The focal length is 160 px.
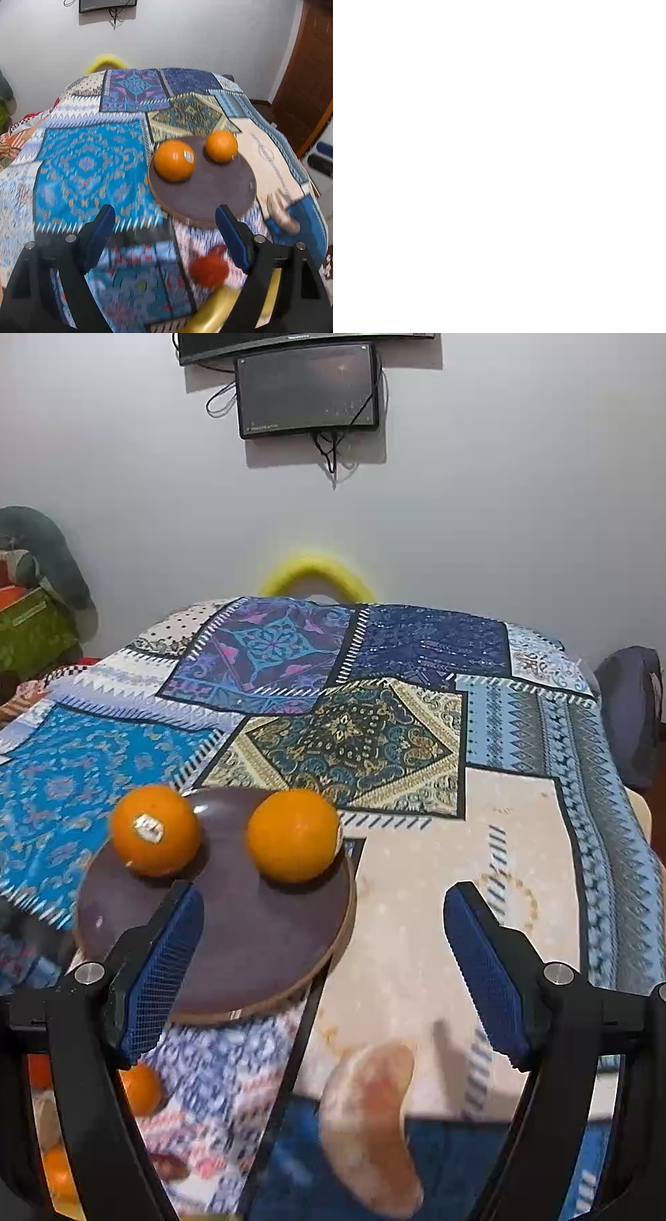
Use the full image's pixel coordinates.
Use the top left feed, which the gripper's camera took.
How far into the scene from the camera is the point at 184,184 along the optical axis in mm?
261

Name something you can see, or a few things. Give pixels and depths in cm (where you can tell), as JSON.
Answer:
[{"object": "sticker", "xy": [188, 157], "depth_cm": 23.4}, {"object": "yellow banana", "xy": [216, 307]}, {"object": "blurred red-orange fruit", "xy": [208, 269], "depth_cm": 15.2}, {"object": "round brown plate", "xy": [216, 190], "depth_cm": 26.0}]

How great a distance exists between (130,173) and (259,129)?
0.386 meters

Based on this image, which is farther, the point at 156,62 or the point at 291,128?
the point at 291,128

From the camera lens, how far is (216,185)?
26.6cm

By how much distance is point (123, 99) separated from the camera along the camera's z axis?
405 millimetres

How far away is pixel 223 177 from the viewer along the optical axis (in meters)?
0.278

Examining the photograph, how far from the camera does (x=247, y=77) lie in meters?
1.422

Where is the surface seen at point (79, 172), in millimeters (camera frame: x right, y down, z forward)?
(-151, 10, 243)

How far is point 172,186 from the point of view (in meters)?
0.255

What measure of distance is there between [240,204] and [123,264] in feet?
0.659

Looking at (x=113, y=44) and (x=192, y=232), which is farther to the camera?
(x=113, y=44)

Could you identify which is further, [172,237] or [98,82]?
[98,82]

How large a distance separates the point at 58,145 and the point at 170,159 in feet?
0.802

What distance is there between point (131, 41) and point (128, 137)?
105.5 centimetres

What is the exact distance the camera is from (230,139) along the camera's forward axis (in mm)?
275

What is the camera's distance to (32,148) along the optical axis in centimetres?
26.2

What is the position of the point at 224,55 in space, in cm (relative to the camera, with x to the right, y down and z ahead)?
(55.2, -105.9, 115.2)
